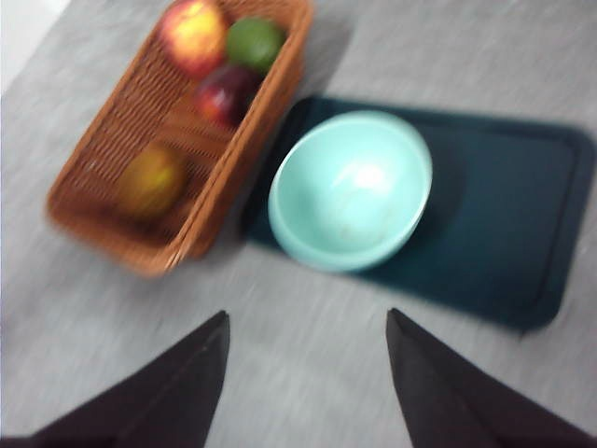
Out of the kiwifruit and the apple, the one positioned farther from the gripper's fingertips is the apple.
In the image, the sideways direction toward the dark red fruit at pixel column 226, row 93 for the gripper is left.
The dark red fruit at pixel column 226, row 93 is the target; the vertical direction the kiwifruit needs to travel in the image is up.
